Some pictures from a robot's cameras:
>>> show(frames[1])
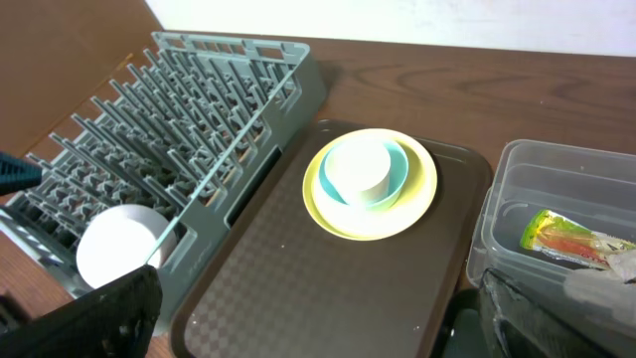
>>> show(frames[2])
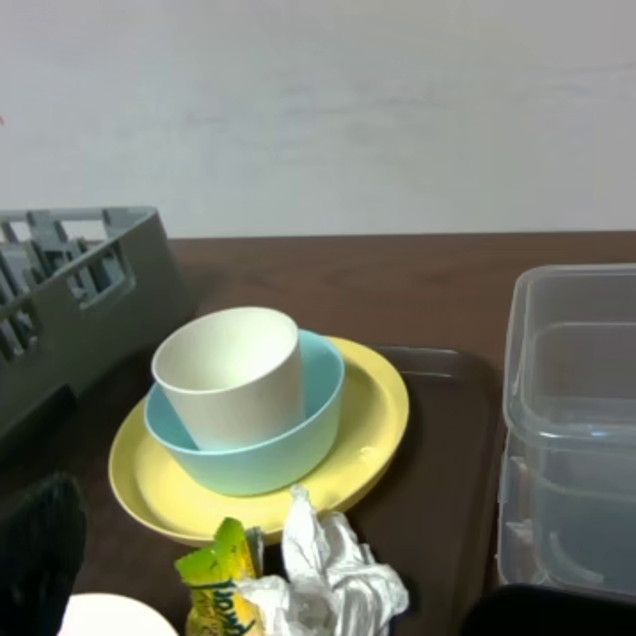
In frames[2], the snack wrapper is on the left.
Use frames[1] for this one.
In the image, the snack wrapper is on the right.
